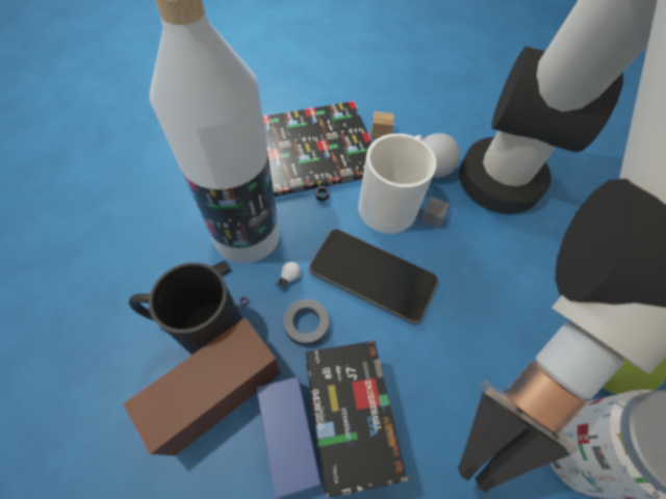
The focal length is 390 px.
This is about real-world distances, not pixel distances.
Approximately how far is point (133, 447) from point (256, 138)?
0.33 metres

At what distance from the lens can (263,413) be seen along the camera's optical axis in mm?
387

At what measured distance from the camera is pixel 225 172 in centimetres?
35.2

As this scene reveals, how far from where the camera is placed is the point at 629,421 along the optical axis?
0.31 m

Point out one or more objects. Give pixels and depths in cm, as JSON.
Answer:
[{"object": "phone", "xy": [375, 276], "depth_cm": 49.6}, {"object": "book", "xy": [316, 148], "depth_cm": 59.2}, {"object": "block", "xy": [434, 212], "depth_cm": 52.5}]

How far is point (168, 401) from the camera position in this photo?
0.36m

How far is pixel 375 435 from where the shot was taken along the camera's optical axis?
13.69 inches

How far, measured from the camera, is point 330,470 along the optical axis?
33.3 centimetres

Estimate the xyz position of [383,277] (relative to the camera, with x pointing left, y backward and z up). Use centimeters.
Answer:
(-6.4, -49.6, -3.5)

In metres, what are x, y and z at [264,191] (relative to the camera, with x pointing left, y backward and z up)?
(0.072, -0.413, 0.061)

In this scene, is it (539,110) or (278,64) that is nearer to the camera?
(539,110)

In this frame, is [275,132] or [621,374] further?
[275,132]

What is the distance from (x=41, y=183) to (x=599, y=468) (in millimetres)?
734

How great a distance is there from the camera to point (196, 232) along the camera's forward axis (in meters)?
0.53

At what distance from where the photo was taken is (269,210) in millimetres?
446

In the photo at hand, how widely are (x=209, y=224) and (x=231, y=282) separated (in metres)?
0.09

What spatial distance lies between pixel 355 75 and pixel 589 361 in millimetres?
591

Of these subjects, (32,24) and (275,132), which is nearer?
(275,132)
